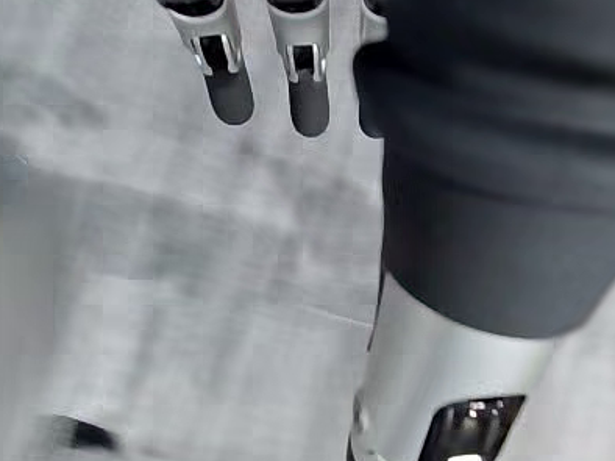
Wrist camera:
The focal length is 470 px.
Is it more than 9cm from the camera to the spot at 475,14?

no

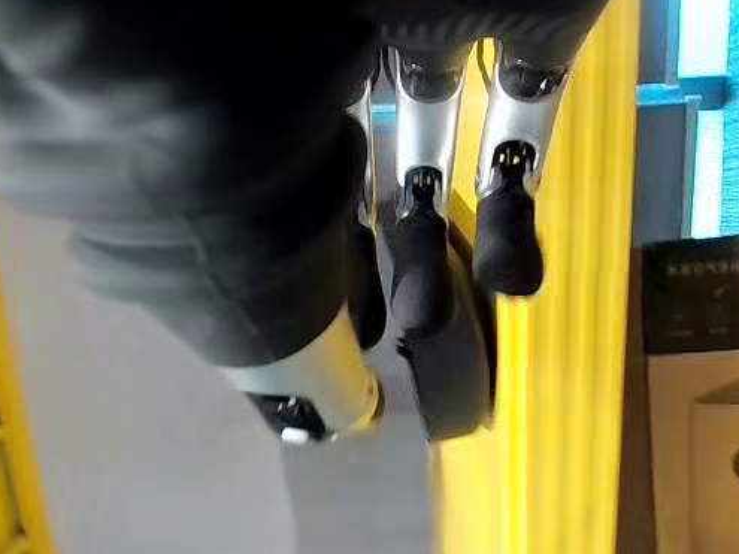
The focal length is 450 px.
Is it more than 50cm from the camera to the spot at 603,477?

no

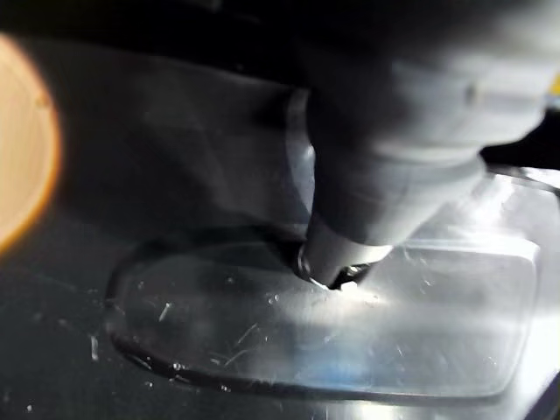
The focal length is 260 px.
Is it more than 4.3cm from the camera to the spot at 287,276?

yes

